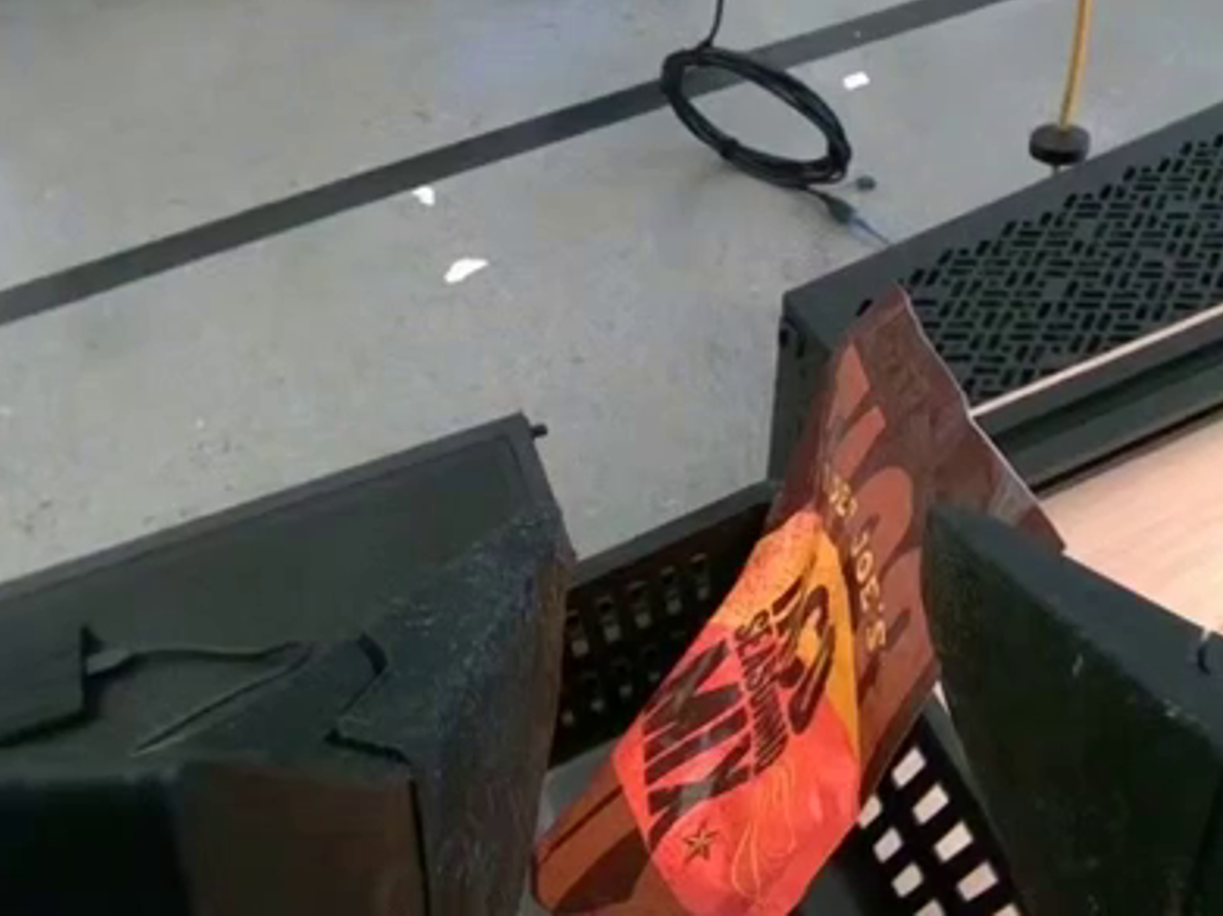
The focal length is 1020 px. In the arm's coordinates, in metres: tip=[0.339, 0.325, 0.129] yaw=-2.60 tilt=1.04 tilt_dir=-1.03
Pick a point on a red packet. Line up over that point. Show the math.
Red packet: at (796, 654)
Where the gripper would land: (710, 760)
Offset right in the image ≈ 0.014 m
Offset up in the image ≈ 0.011 m
Image right, in the arm's axes = (cos(yaw), sin(yaw)) = (cos(-2.60), sin(-2.60)) = (-0.857, -0.516)
Image up, in the arm's axes = (-sin(yaw), cos(yaw)) = (0.516, -0.857)
Move = offset right × image right + offset up × image up = 0.014 × (-0.857, -0.516) + 0.011 × (0.516, -0.857) = (-0.006, -0.017) m
Goal = tip + move = (0.339, 0.325) + (-0.006, -0.017) = (0.333, 0.308) m
Distance to move = √((-0.006)² + (-0.017)²) = 0.018 m
Lined up before moving (within 0.02 m)? 0.018 < 0.02, so yes
